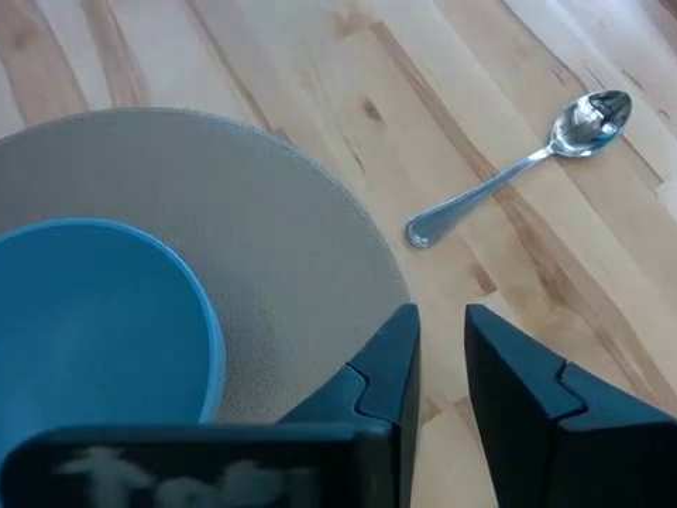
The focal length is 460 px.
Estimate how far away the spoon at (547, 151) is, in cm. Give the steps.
Actual size ~ 18.1 cm
Edges: (410, 243), (629, 97)
Size in pixels = sqrt((629 - 410)**2 + (243 - 97)**2) = 263 px
Distance from the camera = focal length * actual size / size in pixels = 460 * 18.1 / 263 = 31.7 cm
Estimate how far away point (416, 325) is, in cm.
9.4
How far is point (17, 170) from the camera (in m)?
0.31
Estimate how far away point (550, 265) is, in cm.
29.9
